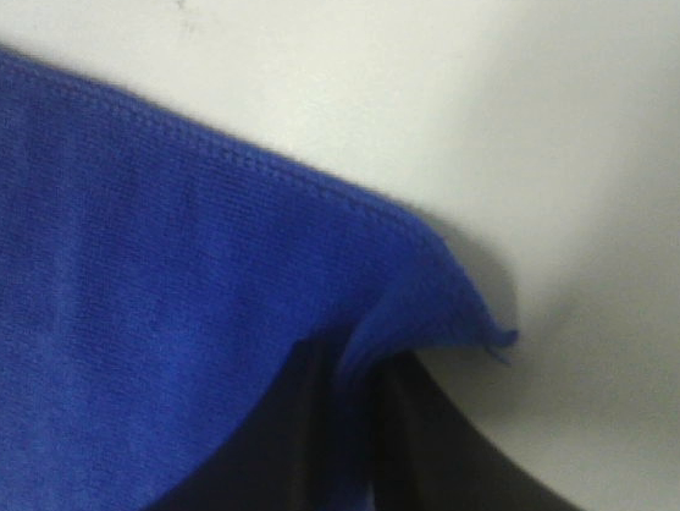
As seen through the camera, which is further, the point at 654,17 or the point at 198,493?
the point at 654,17

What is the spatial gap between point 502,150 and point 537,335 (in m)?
0.04

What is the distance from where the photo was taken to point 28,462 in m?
0.14

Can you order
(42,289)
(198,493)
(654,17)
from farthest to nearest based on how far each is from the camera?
1. (42,289)
2. (654,17)
3. (198,493)

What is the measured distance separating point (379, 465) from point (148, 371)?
0.180 ft

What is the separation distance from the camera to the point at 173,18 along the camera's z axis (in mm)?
122

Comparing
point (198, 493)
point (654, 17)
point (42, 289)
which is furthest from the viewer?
point (42, 289)

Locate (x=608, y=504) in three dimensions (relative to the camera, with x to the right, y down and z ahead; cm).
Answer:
(5.1, 4.7, 11.8)

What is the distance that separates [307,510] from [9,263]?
9.0cm

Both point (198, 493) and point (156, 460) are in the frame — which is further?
point (156, 460)

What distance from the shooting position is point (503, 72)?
10.9 cm

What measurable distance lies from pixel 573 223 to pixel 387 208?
34mm

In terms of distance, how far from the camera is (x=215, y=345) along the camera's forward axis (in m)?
0.13

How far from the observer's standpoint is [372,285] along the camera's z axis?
0.386 feet

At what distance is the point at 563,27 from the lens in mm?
105

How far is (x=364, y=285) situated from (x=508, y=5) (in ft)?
0.19

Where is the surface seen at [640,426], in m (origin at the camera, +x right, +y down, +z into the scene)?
(0.055, 0.031, 0.114)

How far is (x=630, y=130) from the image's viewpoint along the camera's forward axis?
10.6 cm

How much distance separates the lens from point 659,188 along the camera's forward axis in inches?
4.18

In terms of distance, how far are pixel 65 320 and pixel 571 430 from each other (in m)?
0.11

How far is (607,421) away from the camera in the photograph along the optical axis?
11.6cm

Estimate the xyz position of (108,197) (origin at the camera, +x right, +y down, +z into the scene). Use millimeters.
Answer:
(-48, -12, 128)

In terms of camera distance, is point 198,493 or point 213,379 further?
point 213,379
